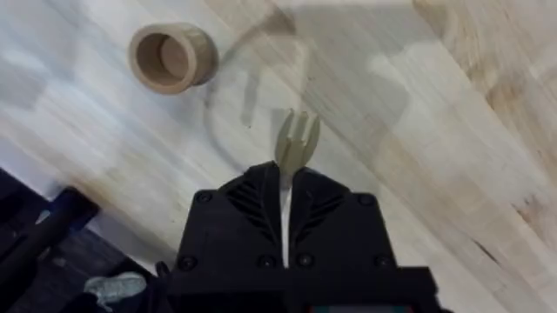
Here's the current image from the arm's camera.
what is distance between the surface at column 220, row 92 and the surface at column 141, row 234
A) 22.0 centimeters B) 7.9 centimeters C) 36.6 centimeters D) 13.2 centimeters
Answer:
A)
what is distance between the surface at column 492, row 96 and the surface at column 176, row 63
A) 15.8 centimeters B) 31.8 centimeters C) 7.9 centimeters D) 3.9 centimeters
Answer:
B)
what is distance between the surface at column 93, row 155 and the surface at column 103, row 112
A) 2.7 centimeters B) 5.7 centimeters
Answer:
B)
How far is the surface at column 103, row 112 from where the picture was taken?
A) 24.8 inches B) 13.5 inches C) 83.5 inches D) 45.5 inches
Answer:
B)
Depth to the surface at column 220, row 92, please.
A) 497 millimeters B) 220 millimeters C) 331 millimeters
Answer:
C)
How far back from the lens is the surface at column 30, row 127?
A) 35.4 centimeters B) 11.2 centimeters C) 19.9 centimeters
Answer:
A)
